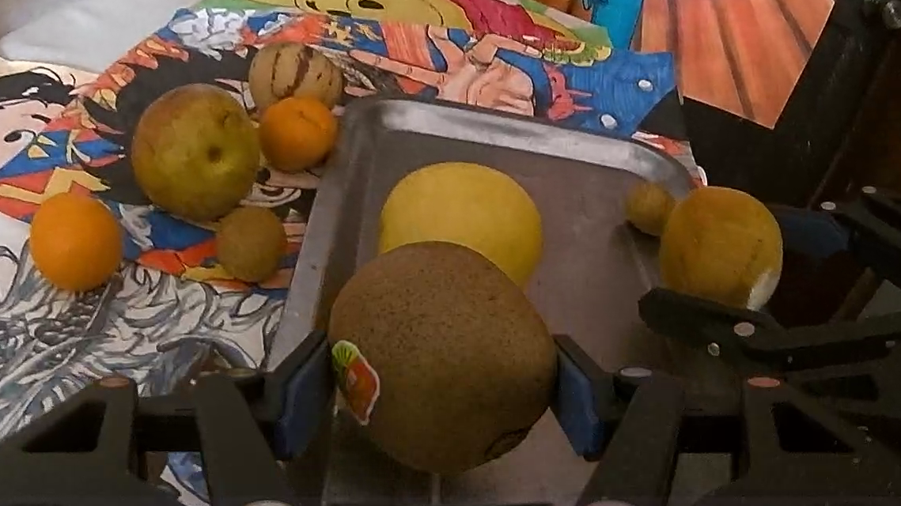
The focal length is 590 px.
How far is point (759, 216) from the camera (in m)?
0.212
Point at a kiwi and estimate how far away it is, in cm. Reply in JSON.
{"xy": [457, 353], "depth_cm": 12.0}
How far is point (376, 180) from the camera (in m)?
0.280
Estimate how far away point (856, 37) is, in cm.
74.0
